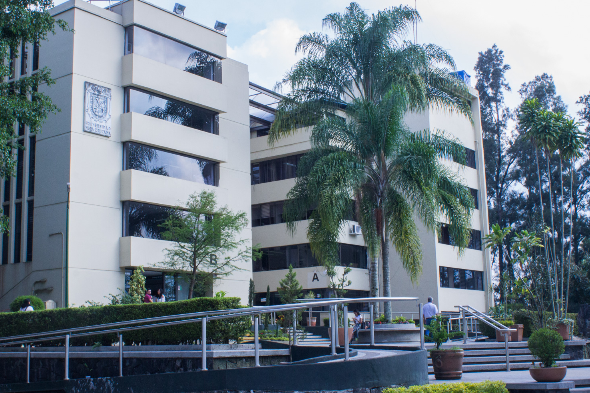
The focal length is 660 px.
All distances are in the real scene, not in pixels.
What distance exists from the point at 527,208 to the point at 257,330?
49.5 m

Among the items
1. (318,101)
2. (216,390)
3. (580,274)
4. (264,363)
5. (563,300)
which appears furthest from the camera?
(580,274)

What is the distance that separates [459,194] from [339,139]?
4.81m

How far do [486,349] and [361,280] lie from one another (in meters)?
24.8

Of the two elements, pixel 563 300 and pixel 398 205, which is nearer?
pixel 398 205

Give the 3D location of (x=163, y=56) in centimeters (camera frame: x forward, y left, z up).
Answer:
(3159, 637, 680)

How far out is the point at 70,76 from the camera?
27998 mm

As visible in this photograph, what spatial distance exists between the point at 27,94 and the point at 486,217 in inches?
1205

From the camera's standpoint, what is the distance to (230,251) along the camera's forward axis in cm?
3200

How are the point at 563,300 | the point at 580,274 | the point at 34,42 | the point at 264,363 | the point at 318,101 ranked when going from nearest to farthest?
the point at 264,363, the point at 34,42, the point at 318,101, the point at 563,300, the point at 580,274

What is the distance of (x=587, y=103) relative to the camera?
54413 millimetres

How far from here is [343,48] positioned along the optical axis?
25850mm

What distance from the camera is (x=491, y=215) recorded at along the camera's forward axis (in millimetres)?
56361

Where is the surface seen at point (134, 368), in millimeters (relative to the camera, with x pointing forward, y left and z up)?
(11401, 2812, -3015)

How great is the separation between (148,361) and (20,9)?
11.6m

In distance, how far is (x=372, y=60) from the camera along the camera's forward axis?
2560 centimetres

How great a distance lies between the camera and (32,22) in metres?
18.2

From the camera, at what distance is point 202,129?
3325 centimetres

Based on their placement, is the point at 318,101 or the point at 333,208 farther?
the point at 318,101

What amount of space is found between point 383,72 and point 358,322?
9493 mm

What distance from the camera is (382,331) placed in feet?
59.2

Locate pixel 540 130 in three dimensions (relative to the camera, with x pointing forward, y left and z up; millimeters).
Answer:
(31783, -11682, 3134)

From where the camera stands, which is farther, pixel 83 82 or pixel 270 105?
pixel 270 105
